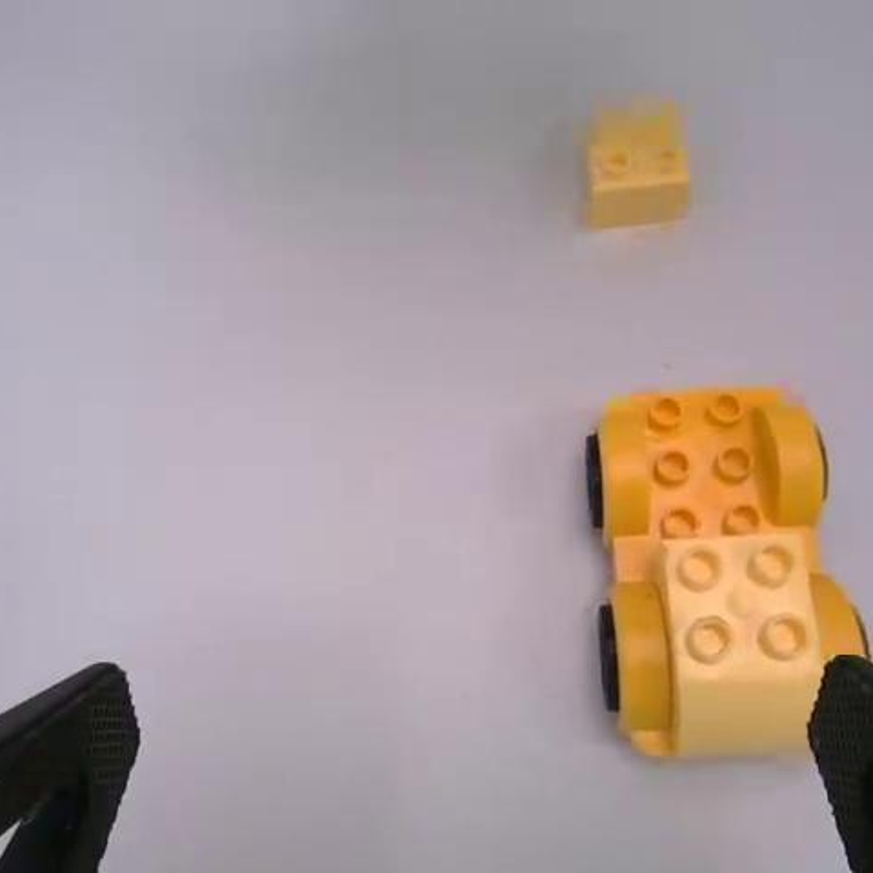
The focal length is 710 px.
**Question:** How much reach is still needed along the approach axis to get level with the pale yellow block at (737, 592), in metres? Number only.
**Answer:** 0.059

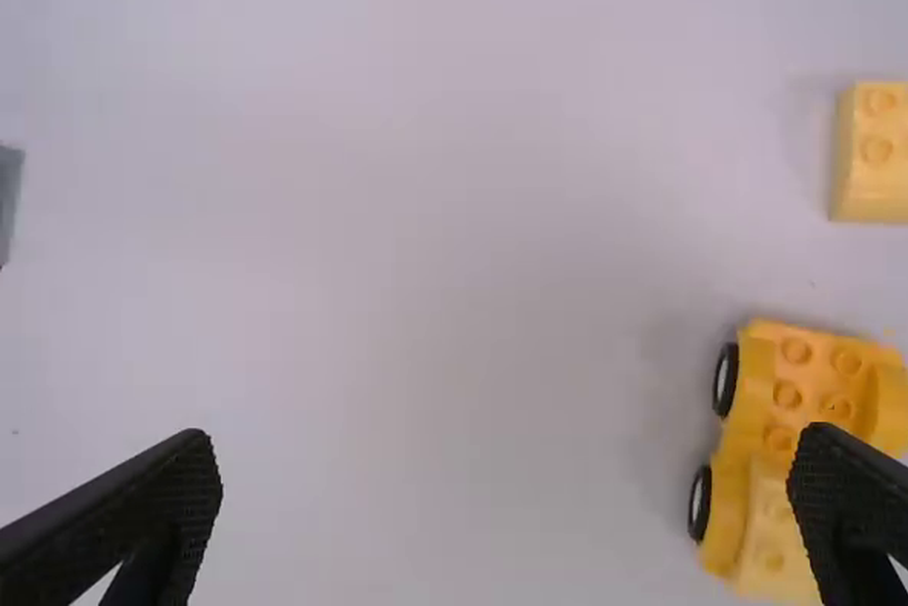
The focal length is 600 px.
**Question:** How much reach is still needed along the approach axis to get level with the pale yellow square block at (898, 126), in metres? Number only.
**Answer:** 0.119

